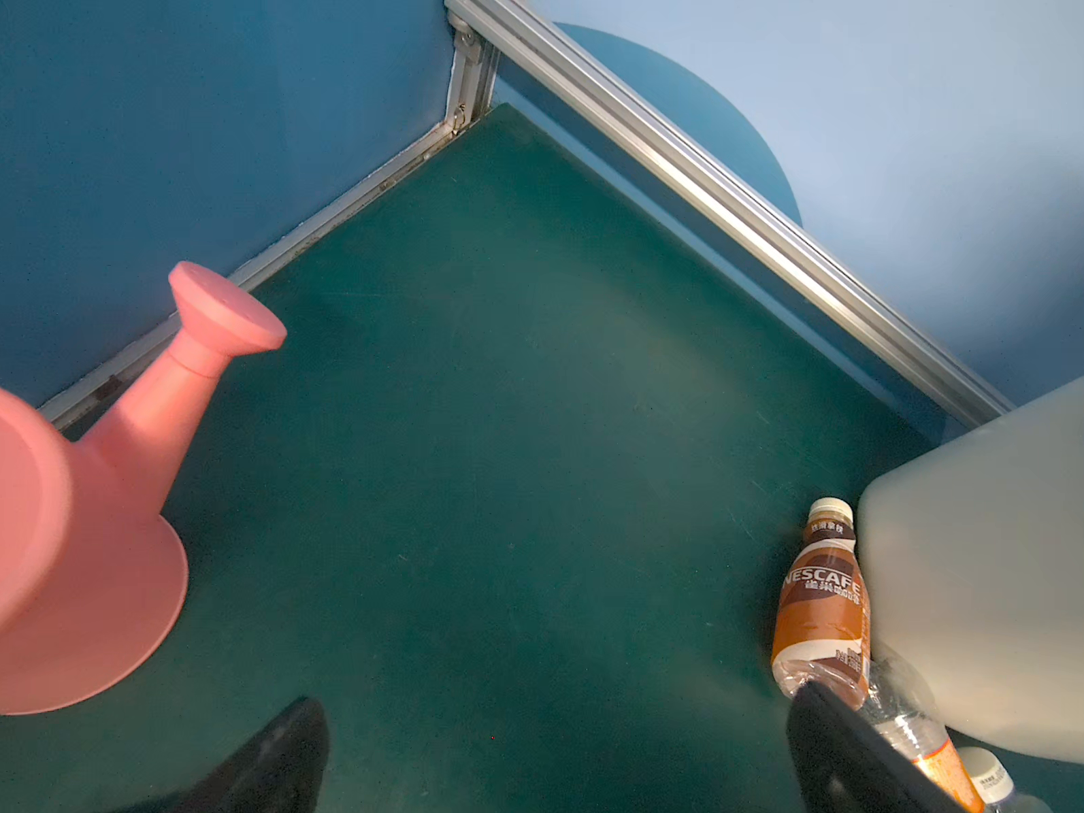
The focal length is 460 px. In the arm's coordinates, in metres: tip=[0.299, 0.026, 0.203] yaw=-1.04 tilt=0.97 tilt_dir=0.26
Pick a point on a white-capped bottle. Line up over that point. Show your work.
White-capped bottle: pixel (1002, 789)
Where the gripper would land: (420, 686)
Offset right in the picture ~ 0.405 m
Offset up in the picture ~ -0.067 m
Picture right, in the arm's axes = (cos(yaw), sin(yaw)) = (cos(-1.04), sin(-1.04)) = (0.506, -0.862)
Picture up, in the arm's axes = (-sin(yaw), cos(yaw)) = (0.862, 0.506)
Move = offset right * picture right + offset up * picture up = 0.405 * (0.506, -0.862) + (-0.067) * (0.862, 0.506) = (0.147, -0.383) m
New position = tip + move = (0.299, 0.026) + (0.147, -0.383) = (0.446, -0.357) m
Length of the move = sqrt(0.147**2 + (-0.383)**2) = 0.410 m
Lined up before moving (within 0.02 m)? 0.410 >= 0.02, so no
